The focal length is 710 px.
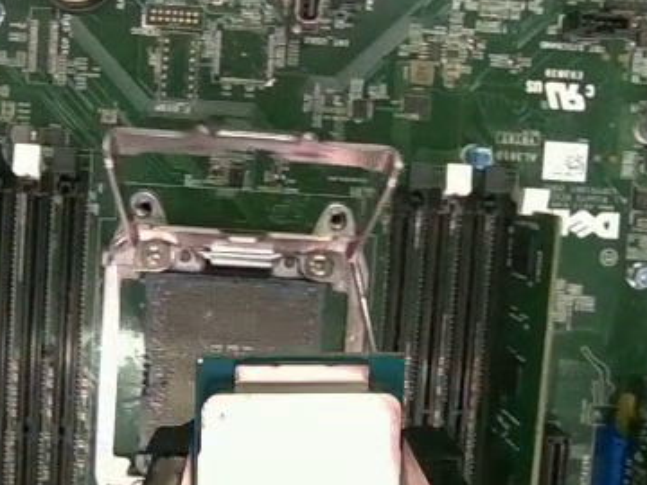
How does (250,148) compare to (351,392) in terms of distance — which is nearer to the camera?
(351,392)

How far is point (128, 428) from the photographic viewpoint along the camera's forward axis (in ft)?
0.684

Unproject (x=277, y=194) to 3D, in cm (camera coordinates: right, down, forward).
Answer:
(-1.4, -1.4, 20.8)

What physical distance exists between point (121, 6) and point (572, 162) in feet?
0.461

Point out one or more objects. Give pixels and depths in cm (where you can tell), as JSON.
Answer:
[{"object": "raised load plate", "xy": [252, 182], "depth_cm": 20.6}, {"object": "open socket", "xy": [236, 343]}, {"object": "green motherboard", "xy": [279, 45], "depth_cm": 20.2}]

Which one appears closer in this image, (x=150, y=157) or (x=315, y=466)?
(x=315, y=466)

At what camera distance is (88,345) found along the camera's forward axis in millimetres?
205

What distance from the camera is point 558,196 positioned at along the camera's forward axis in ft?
0.717

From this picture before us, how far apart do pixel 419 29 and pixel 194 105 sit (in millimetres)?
69

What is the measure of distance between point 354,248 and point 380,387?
0.063 m

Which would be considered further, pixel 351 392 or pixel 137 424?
pixel 137 424

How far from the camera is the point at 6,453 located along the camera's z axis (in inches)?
8.13

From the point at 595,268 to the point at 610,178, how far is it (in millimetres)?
27

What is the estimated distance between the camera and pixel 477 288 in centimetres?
21.4

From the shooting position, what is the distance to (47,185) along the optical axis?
19.1 centimetres

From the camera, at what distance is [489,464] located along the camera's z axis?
21.8 cm

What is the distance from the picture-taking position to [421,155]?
0.210 metres

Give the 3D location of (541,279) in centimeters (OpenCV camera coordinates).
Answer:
(5.6, 0.9, 19.1)
